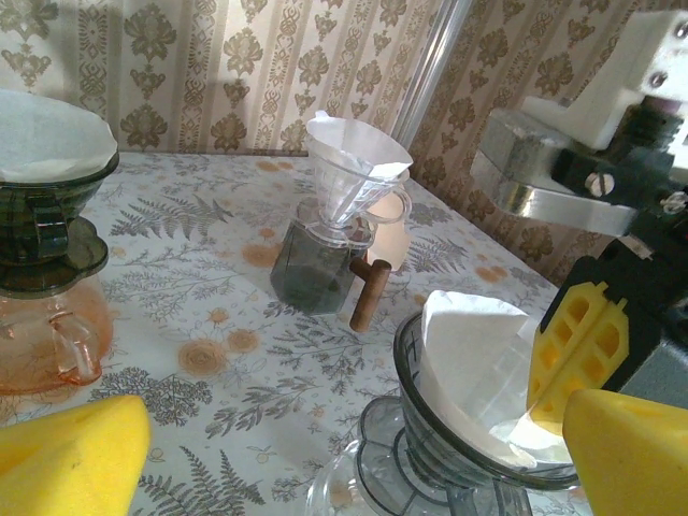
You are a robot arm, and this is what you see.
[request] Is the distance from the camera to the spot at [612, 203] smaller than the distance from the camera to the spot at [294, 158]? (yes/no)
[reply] Yes
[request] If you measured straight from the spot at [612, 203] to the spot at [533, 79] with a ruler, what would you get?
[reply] About 0.773m
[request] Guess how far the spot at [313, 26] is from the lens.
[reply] About 0.714m
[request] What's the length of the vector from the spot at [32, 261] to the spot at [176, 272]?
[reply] About 0.187m
